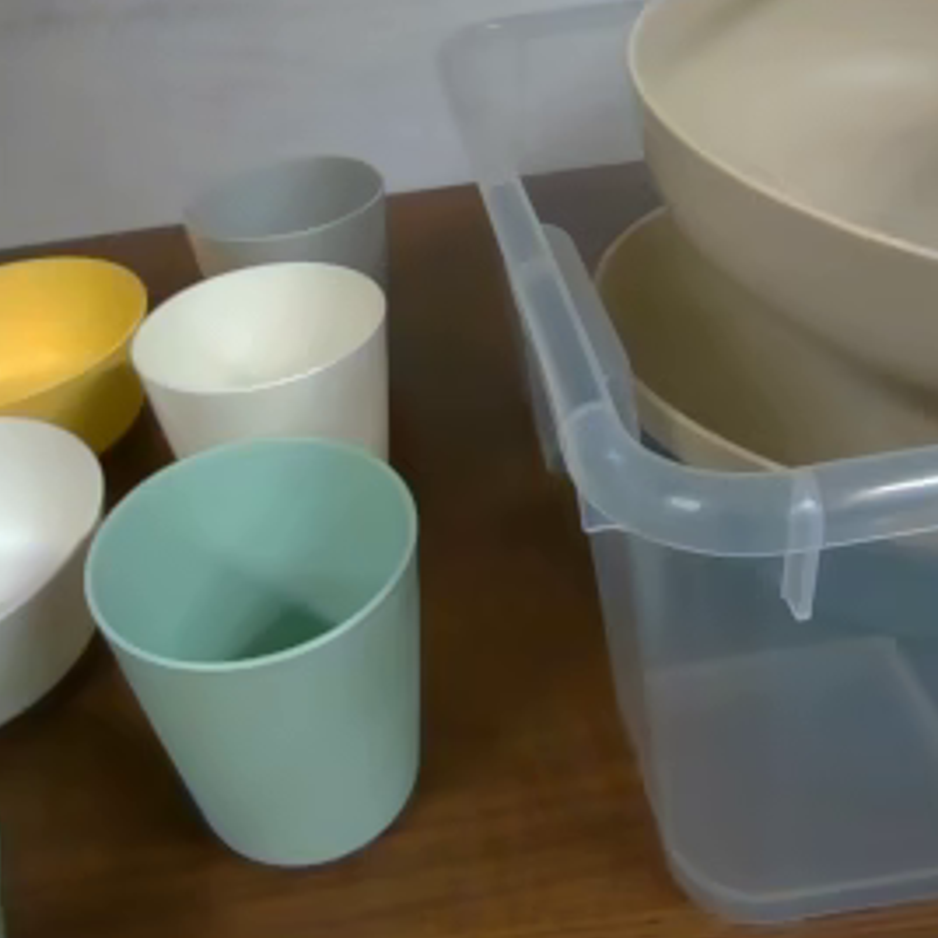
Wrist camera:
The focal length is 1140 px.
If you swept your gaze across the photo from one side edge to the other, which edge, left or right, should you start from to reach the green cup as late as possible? right
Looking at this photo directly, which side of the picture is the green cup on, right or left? left
